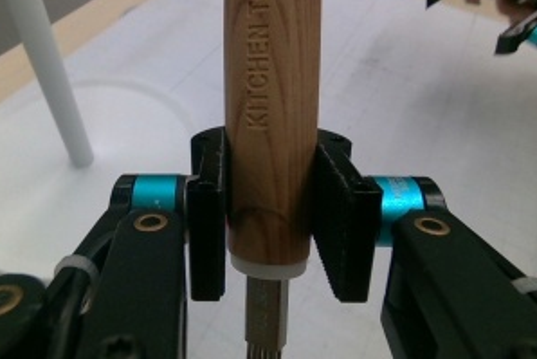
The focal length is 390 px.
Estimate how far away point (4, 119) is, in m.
0.346
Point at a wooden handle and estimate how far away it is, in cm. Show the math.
Pixel: (273, 6)
Edge pixels: (226, 95), (318, 95)
Size in pixels = 318 - 226 = 92 px
Physical size ~ 2.1 cm
Depth = focal length * physical size / size in pixels = 390 * 2.1 / 92 = 8.9 cm
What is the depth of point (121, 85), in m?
0.387
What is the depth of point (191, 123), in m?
0.360
